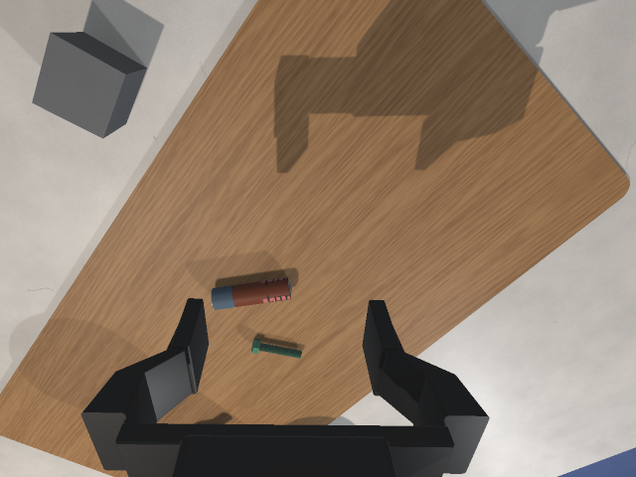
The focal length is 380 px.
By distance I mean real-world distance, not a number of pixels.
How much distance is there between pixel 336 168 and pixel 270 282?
8.2 centimetres

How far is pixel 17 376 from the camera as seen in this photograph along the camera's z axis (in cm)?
26.6

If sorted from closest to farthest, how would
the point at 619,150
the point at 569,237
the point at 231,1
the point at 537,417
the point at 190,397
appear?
the point at 231,1 < the point at 619,150 < the point at 569,237 < the point at 190,397 < the point at 537,417

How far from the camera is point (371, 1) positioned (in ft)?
0.586

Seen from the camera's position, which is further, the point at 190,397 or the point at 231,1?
the point at 190,397

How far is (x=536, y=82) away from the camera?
0.676 feet

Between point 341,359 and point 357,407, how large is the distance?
0.205 feet

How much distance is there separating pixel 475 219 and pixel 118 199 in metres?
0.215

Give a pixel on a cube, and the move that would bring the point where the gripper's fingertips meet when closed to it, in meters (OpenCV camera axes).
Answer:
[87, 82], offset (-0.085, -0.101, 0.002)

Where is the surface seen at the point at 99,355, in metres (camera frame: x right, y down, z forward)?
(-0.160, 0.086, 0.264)

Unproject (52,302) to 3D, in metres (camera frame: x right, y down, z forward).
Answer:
(-0.180, 0.044, 0.242)

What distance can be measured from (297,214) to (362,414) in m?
0.199

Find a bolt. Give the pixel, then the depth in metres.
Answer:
(274, 349), 0.269 metres

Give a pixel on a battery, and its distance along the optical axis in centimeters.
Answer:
(250, 293), 23.6 centimeters

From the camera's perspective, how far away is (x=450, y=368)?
12.15 inches

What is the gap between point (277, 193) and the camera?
0.719 ft

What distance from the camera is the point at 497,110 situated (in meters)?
0.211

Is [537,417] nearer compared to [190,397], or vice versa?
[190,397]

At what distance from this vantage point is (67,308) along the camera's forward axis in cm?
24.2

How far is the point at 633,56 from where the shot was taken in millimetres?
208
